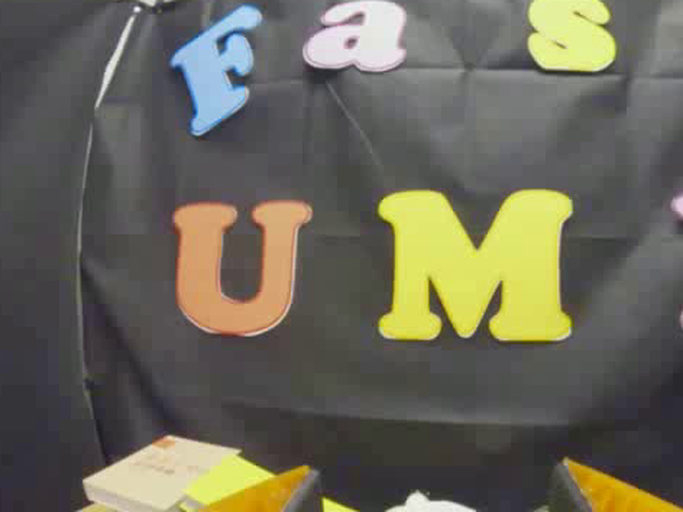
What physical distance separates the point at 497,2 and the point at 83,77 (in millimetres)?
1105

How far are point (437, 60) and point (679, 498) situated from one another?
45.65 inches

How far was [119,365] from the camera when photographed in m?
1.024

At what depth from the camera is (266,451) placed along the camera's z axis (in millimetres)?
880

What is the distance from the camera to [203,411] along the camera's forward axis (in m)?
0.940

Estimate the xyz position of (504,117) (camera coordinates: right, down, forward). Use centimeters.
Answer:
(30.4, -31.4, 83.3)

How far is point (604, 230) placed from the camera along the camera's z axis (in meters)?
0.744

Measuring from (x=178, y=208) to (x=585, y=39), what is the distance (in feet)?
3.306

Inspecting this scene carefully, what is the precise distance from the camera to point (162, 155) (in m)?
1.107

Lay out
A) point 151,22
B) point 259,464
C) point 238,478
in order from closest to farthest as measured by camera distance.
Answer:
point 238,478
point 259,464
point 151,22

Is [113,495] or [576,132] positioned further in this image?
[576,132]

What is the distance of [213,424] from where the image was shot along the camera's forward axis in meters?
0.928

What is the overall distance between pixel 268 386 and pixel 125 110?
910mm

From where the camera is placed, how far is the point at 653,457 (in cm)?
64.0

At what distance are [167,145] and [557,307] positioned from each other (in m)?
1.005

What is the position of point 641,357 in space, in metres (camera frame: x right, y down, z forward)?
(0.520, 0.206, 0.679)

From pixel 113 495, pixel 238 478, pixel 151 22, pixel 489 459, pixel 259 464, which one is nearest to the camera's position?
pixel 113 495

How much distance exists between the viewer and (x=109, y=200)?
3.529 feet

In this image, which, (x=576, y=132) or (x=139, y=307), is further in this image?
(x=139, y=307)

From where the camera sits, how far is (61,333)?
0.990 metres

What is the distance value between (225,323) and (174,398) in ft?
0.795

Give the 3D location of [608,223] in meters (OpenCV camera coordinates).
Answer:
(0.476, -0.074, 0.743)

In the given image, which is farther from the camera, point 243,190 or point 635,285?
point 243,190
